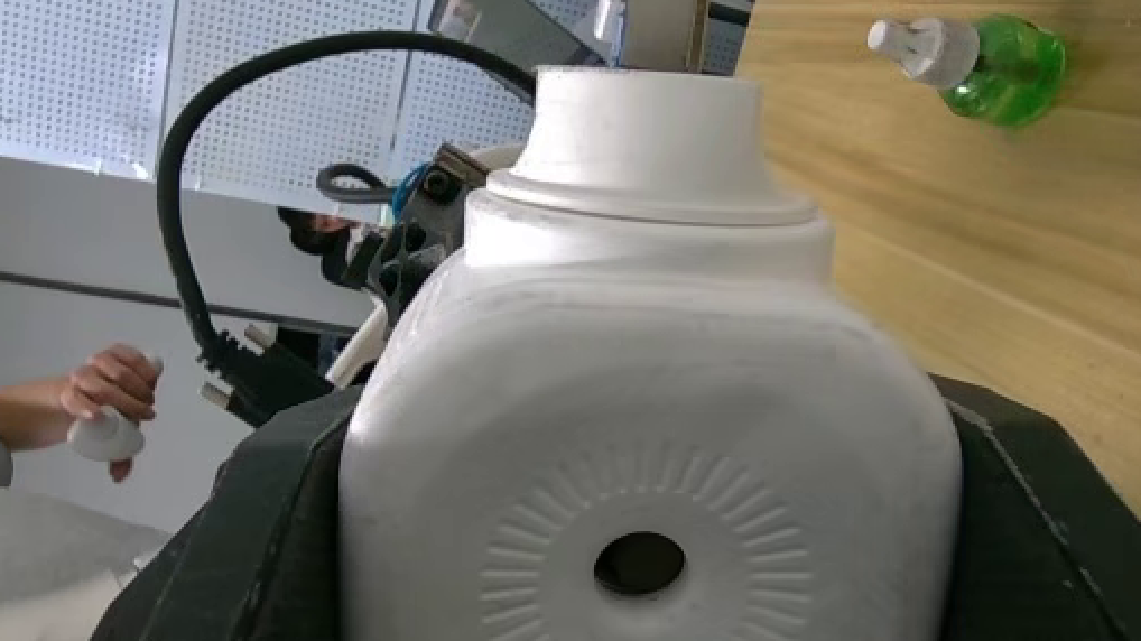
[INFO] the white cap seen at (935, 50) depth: 36.4 centimetres
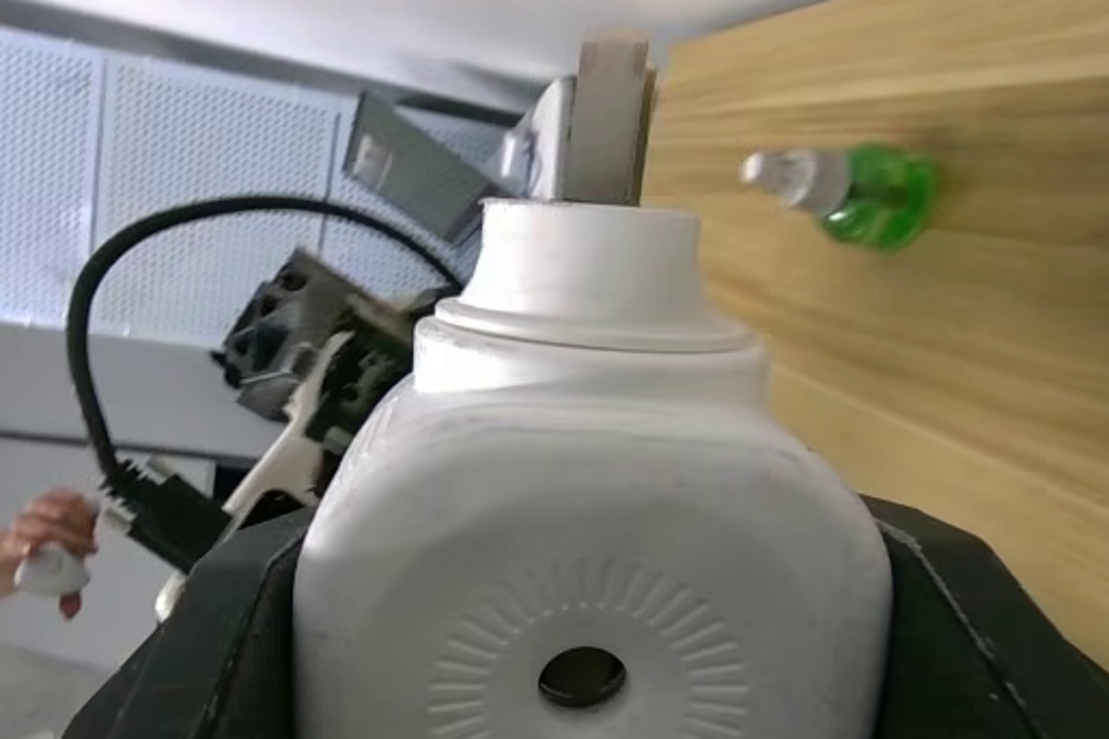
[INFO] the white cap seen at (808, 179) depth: 36.9 centimetres
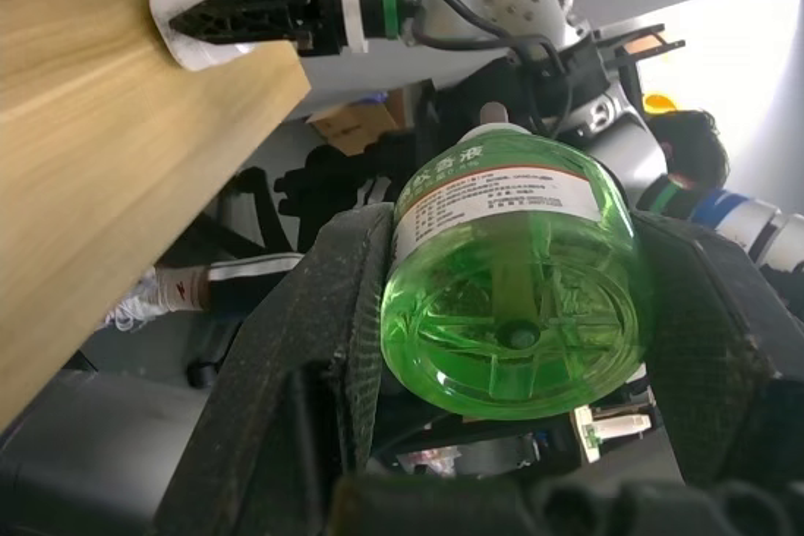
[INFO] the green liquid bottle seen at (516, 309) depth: 8.7 centimetres
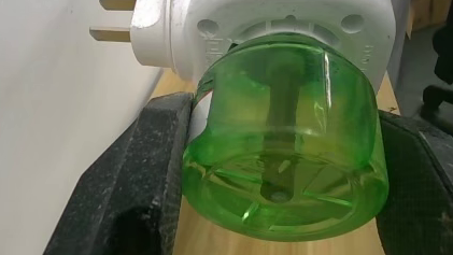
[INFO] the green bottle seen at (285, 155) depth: 7.2 centimetres
